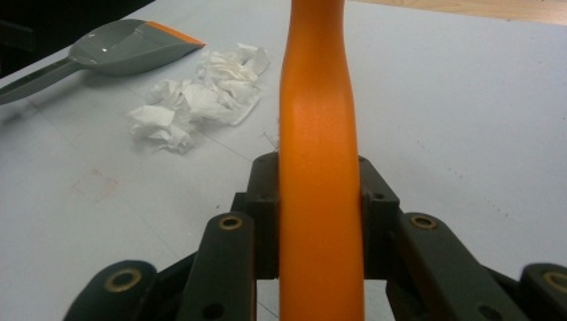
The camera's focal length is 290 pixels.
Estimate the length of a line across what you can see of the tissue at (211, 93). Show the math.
Physical span ≈ 15.8 cm
Endpoints: (147, 137), (267, 57)
Span in the image = √((267 - 147)² + (137 - 57)²) = 144 px
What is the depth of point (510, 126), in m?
0.22
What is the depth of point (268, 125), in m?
0.28
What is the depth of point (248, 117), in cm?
28.8
